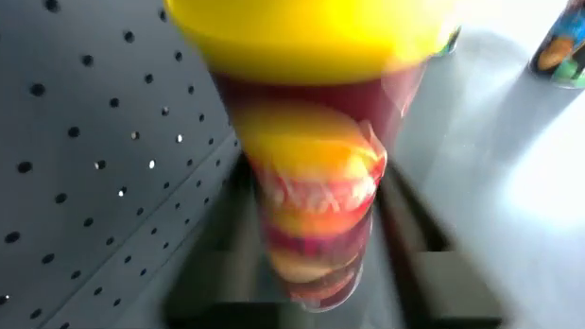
Which lies at the greater depth: the point at <579, 200> or the point at <385, 318>?
Answer:
the point at <579, 200>
In this image, is the point at <542, 289> over 18 inches away from the camera?
Answer:
no
Is the point at <215, 150> nearer to the camera than the point at <142, 138>, or the other way round?
Answer:
the point at <142, 138>
what depth is the point at <138, 136> at
Round it.
Answer:
8 inches
What's the depth to the point at <507, 216>? Round it.
Answer:
10 inches
